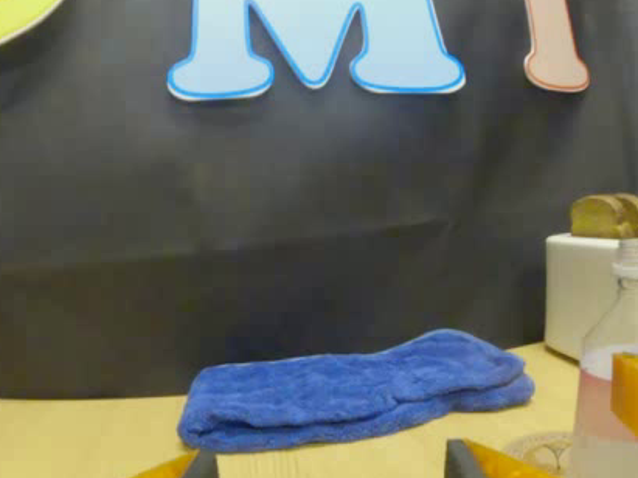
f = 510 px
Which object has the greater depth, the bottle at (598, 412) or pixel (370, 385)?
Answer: pixel (370, 385)
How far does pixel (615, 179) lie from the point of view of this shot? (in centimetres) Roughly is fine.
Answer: 66 centimetres
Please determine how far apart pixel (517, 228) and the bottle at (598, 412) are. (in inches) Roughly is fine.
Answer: 18 inches
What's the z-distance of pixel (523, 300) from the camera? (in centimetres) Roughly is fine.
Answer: 62 centimetres
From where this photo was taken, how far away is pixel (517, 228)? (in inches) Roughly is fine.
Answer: 24 inches
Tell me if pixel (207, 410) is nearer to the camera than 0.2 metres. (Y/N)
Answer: N
